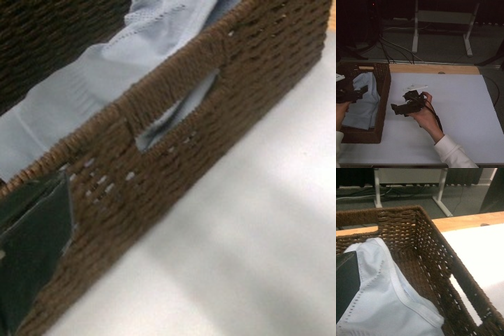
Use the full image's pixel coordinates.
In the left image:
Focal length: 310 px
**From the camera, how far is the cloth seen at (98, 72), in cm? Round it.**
I'd say 26 cm.

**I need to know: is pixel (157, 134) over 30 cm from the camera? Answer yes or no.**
no

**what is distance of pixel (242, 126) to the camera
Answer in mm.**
Looks like 261 mm.

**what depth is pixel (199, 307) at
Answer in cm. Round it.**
21 cm.

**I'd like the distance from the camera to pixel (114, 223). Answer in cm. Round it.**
Roughly 21 cm.

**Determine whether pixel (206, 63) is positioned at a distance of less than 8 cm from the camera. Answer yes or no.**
no

